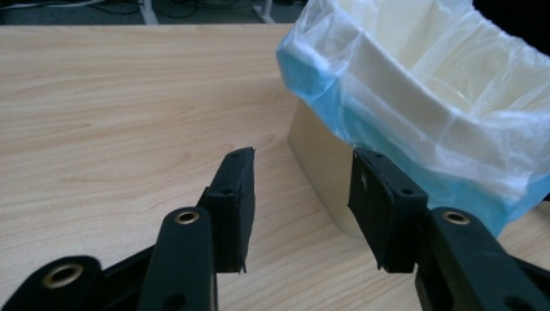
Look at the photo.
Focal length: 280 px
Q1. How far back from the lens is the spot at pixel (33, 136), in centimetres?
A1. Depth: 23.6cm.

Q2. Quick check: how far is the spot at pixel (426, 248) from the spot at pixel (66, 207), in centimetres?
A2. 23.5cm or so.

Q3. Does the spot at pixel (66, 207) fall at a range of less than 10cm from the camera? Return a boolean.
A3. false

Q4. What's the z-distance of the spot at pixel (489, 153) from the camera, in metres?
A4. I'd say 0.137m.

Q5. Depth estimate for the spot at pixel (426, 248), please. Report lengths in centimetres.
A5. Looks like 7.1cm.

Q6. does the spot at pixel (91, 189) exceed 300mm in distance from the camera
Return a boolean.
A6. false

